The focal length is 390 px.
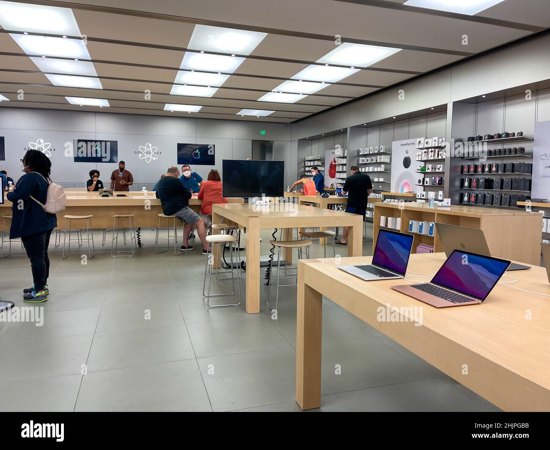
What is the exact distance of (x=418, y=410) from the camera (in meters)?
2.19

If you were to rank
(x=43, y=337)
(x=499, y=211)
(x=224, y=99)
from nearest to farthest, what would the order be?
(x=43, y=337) < (x=499, y=211) < (x=224, y=99)

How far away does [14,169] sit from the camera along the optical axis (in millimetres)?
12711

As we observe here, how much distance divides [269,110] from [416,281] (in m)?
11.7

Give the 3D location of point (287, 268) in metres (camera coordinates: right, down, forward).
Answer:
(0.19, 0.63, 5.73)

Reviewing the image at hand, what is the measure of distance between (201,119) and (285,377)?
13282mm

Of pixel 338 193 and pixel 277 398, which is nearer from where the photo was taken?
pixel 277 398

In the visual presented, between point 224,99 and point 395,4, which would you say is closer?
point 395,4

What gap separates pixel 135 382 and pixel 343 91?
9.19m

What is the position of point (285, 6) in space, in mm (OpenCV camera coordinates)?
(144, -2925, 5254)

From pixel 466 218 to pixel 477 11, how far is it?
2.89 m

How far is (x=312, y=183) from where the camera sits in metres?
9.23

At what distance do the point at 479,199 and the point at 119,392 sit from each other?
7567 millimetres

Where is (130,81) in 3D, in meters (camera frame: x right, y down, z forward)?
(-3.43, -3.40, 9.34)

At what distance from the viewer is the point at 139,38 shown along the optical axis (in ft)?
21.2

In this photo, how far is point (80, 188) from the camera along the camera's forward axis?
41.2ft

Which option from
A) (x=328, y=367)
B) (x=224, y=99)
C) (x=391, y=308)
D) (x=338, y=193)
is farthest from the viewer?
(x=224, y=99)

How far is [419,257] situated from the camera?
2.39 metres

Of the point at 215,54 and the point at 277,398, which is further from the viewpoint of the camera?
the point at 215,54

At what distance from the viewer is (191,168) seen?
14.6 m

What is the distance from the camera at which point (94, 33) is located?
247 inches

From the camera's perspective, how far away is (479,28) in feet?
19.7

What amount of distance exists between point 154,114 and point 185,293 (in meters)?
10.9
